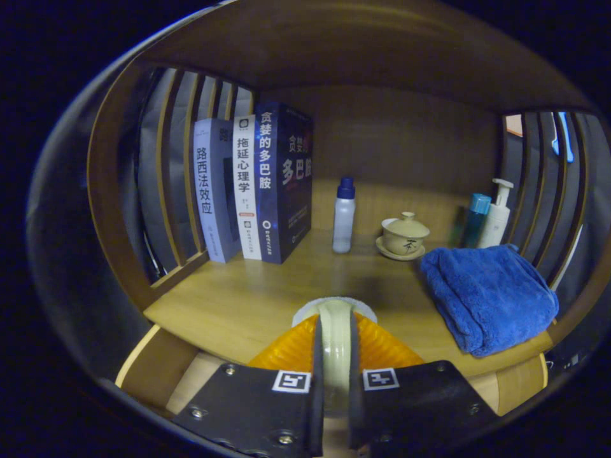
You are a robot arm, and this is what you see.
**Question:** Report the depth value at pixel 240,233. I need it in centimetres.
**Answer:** 31.4cm

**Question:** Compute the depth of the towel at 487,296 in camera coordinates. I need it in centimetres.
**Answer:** 13.5cm

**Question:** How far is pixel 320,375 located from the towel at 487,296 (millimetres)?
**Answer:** 188mm

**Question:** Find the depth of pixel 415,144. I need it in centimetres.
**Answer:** 32.6cm

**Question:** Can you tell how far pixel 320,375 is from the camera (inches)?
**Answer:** 2.5in

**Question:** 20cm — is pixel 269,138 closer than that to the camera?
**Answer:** No

